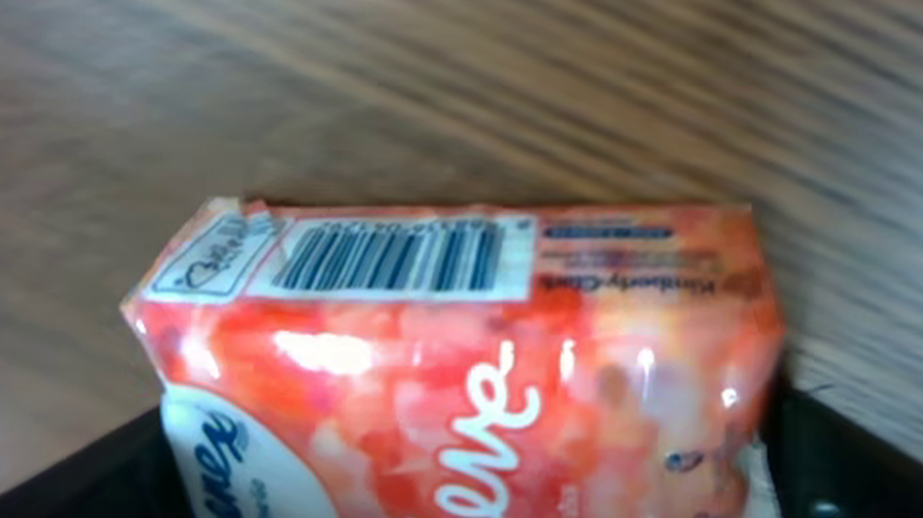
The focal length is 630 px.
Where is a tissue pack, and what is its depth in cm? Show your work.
Position in the image: (462, 363)
Edge pixels: (156, 368), (775, 368)
Apparent size = 775 - 156 = 619 px
Physical size ≈ 6.8 cm
Depth = focal length · physical size / apparent size = 630 · 6.8 / 619 = 6.9 cm
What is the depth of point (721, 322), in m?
0.064
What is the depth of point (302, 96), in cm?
8.9
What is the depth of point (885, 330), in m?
0.090
